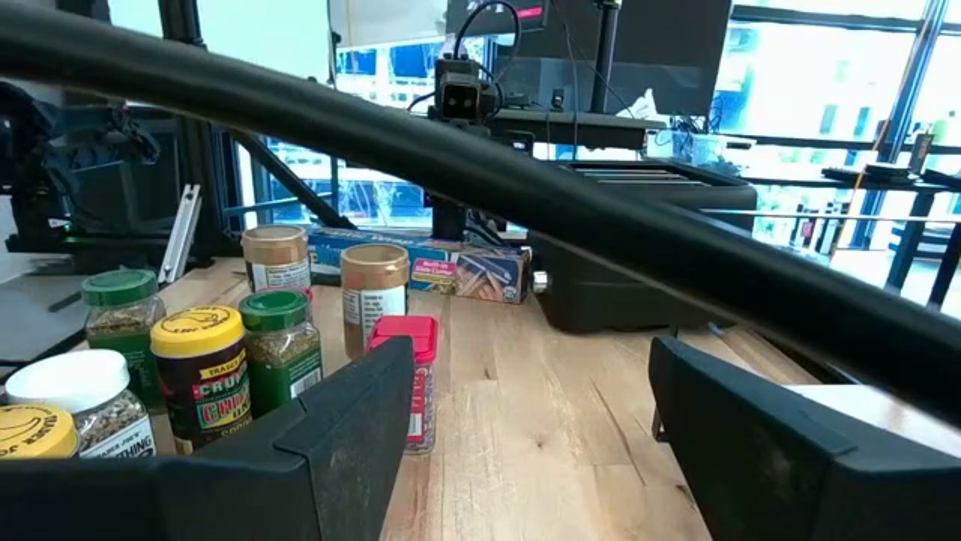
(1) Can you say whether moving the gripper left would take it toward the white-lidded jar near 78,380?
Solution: Yes
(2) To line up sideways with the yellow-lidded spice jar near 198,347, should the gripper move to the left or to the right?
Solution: Left
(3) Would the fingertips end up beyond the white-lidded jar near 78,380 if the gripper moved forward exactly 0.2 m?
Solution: Yes
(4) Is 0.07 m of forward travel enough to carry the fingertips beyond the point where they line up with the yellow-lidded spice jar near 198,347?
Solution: No
